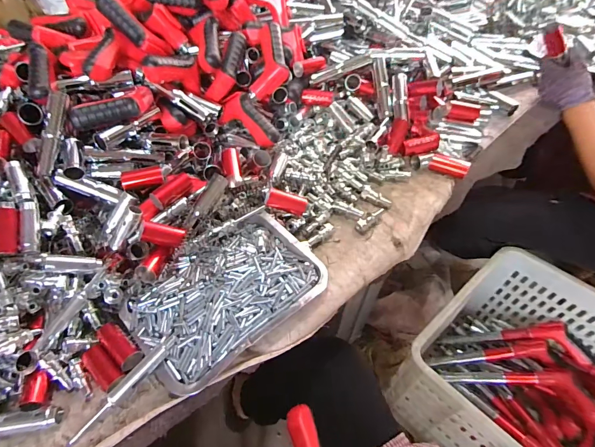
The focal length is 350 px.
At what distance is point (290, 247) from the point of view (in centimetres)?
52.5

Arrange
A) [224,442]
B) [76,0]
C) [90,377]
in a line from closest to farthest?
[90,377], [76,0], [224,442]

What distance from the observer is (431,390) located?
0.74 meters

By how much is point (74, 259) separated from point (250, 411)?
572 millimetres

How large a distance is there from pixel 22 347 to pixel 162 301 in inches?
6.69

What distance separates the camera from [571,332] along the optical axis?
3.029ft

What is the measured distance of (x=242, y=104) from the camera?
64.2cm

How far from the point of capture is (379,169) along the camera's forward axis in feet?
2.17

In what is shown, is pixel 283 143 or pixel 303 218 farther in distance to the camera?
pixel 283 143

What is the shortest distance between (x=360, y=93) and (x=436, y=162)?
0.21 meters

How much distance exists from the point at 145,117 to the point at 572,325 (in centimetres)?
105.0

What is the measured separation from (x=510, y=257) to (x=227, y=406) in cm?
82.3

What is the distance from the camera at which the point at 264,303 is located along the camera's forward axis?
46.3 cm

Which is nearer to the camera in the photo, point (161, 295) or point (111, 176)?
point (161, 295)

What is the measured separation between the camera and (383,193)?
2.109 ft

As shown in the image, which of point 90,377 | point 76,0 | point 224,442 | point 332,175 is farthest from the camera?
point 224,442

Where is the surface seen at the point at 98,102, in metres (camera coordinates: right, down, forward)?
(-0.307, -0.185, 0.515)

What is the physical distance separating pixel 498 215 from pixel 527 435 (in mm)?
507

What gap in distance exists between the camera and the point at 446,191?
646 mm

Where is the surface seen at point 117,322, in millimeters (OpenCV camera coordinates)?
(-241, 133, 442)

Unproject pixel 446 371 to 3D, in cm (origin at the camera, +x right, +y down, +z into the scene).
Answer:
(39.3, 40.2, 99.3)

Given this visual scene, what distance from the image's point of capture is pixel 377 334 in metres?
0.96

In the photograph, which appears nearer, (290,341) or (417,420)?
(290,341)
